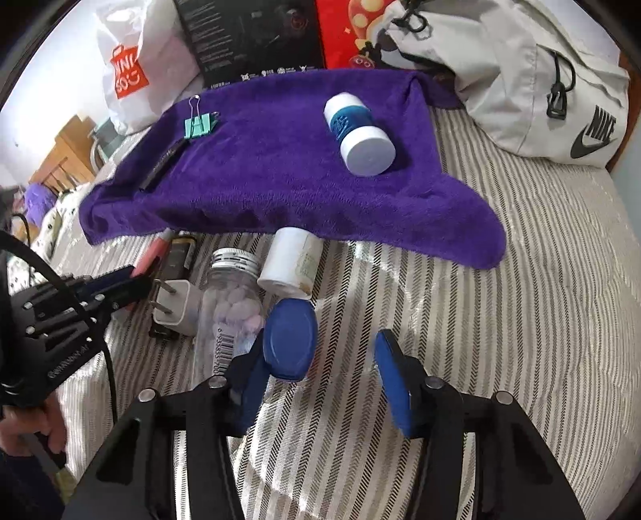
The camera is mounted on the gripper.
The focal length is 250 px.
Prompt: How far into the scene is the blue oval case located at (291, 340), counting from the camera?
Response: 9.8 cm.

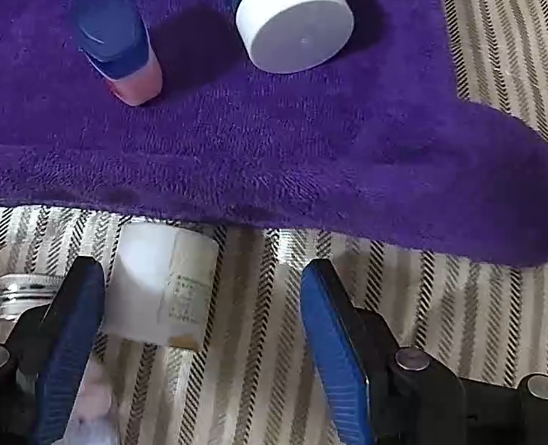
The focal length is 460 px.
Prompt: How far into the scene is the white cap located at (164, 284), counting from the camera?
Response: 11.5 cm.

